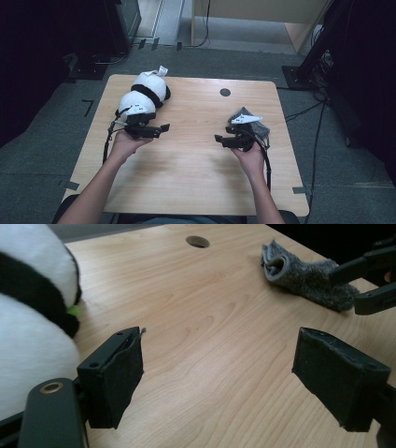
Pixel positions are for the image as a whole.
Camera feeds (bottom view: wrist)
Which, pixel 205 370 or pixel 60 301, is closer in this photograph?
pixel 60 301

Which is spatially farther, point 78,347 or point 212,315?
point 212,315

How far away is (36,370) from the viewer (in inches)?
4.51

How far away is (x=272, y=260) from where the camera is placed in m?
0.331

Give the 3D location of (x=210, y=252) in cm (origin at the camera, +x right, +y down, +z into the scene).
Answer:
(2.4, -16.0, 38.8)

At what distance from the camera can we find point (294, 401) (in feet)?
0.710

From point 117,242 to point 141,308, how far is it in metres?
0.165

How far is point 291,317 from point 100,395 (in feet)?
0.988

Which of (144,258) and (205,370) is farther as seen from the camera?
(144,258)

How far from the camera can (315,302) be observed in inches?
13.65

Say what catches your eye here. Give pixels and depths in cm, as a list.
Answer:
- sock (309,279): 32.2 cm

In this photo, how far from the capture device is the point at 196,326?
0.258 m

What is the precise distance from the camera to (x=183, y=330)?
0.250 metres

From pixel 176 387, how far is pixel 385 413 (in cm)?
16.3

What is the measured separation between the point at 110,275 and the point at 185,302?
0.116 m

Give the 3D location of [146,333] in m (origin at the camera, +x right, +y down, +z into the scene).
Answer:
(-0.061, -0.003, 0.236)

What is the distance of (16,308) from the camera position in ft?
0.390

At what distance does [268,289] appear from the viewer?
34.4cm
